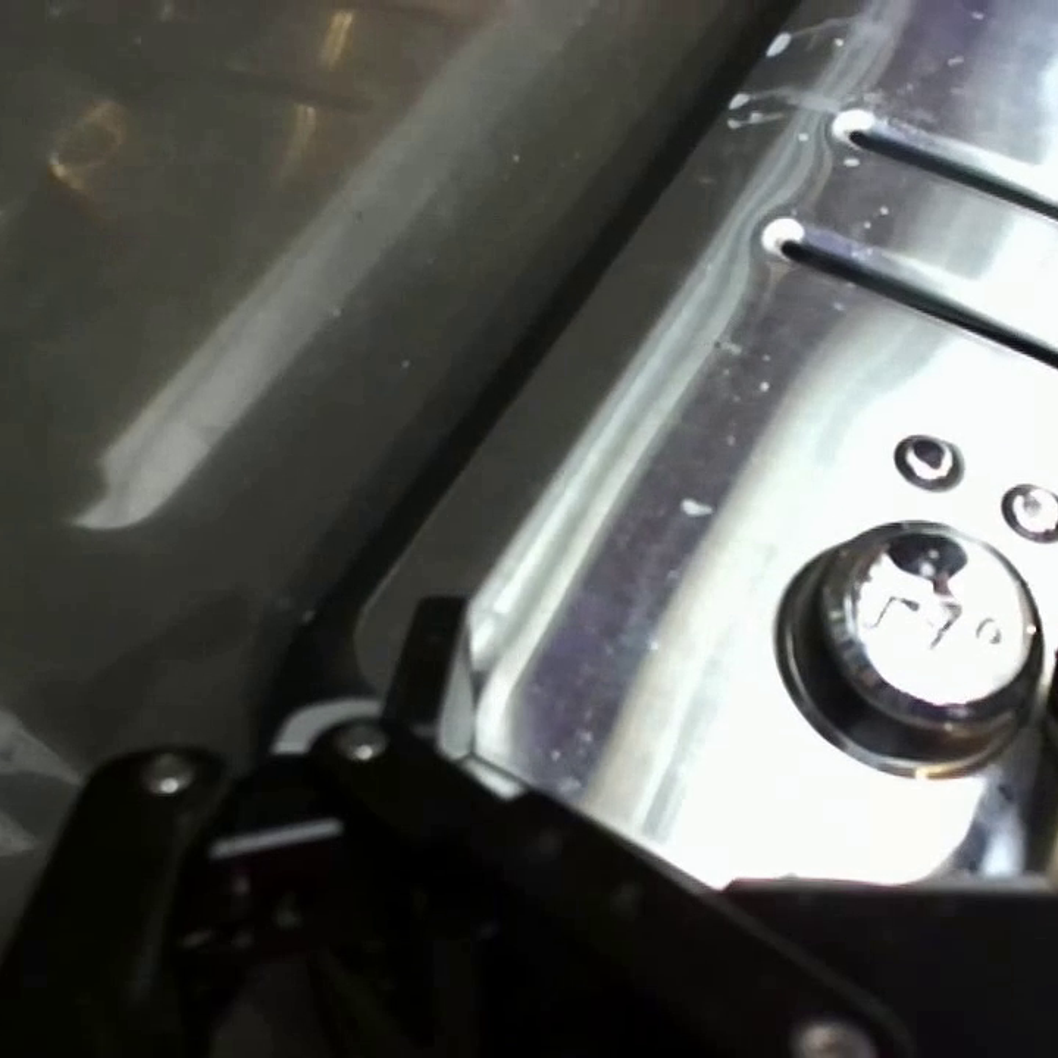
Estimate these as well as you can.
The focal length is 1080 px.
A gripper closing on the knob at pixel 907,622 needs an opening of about 40 millimeters.
